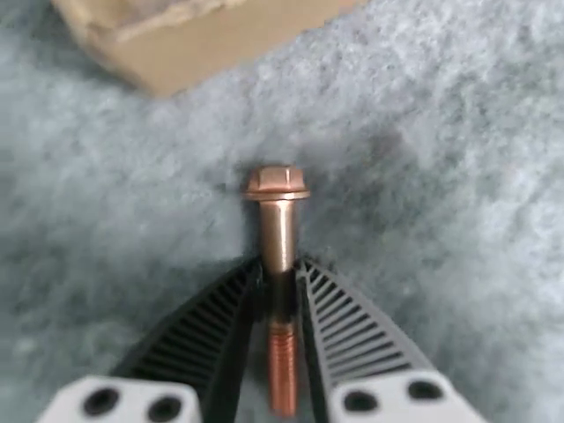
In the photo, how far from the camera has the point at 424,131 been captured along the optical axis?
0.133m

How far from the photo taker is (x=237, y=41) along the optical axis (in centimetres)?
11.6

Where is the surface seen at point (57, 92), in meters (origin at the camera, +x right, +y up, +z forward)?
(-0.072, 0.039, 0.129)

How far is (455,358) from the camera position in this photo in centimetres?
13.7

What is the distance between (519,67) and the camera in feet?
0.432

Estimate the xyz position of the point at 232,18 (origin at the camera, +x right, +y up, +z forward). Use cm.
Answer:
(-1.3, 5.0, 10.3)

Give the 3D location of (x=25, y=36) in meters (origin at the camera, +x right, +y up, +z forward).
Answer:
(-0.082, 0.057, 0.128)

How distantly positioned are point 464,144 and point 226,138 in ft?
0.260

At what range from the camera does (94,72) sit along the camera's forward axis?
13.0cm

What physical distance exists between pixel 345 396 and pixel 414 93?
98mm

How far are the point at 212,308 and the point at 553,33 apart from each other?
0.460 feet

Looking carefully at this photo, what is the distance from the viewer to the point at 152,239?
0.131 m

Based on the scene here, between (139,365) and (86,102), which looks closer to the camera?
(139,365)

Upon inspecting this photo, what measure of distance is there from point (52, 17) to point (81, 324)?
101 millimetres

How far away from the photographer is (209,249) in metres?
0.132

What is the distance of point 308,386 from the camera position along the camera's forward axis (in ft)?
0.437

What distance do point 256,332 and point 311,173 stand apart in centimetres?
5.6

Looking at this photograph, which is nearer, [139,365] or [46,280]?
[139,365]

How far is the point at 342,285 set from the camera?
0.109 meters

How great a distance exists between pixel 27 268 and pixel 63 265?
11mm

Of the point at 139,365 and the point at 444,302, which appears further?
the point at 444,302
